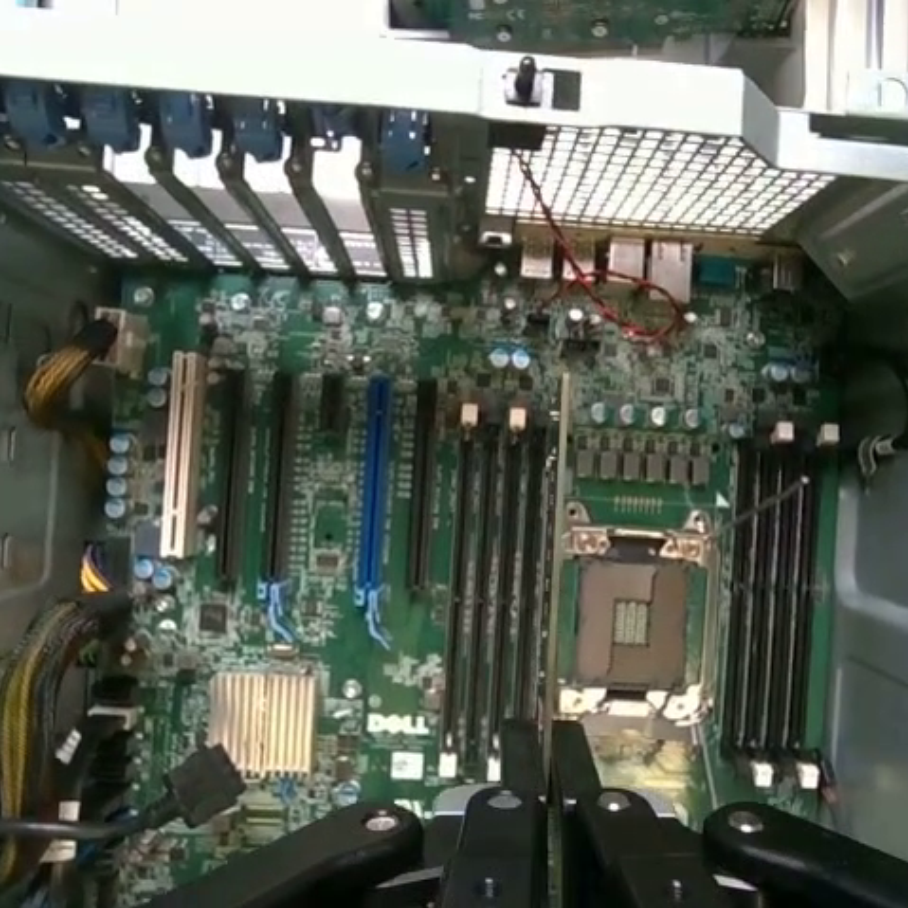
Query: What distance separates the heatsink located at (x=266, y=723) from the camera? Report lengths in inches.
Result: 12.5in
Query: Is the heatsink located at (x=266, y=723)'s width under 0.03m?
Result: No
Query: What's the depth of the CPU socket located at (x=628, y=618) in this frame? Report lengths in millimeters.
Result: 331mm
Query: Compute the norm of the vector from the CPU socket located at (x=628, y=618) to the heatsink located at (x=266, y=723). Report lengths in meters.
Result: 0.163m
